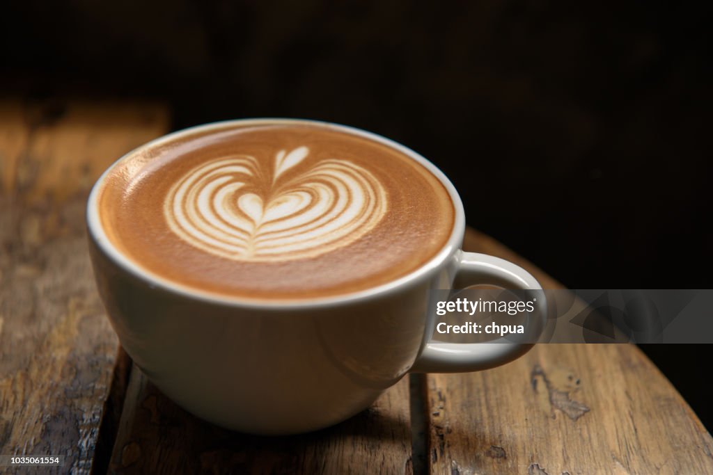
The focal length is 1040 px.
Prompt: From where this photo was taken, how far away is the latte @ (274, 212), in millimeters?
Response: roughly 300 mm

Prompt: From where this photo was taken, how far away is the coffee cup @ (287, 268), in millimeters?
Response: roughly 271 mm

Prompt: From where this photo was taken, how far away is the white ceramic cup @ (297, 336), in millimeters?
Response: roughly 259 mm

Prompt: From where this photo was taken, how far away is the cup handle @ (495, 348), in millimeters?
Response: roughly 298 mm

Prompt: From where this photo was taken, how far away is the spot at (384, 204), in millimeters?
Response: roughly 304 mm

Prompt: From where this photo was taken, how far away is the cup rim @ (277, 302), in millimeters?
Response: roughly 255 mm

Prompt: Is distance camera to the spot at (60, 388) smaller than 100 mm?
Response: no

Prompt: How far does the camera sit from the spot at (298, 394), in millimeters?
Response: roughly 274 mm

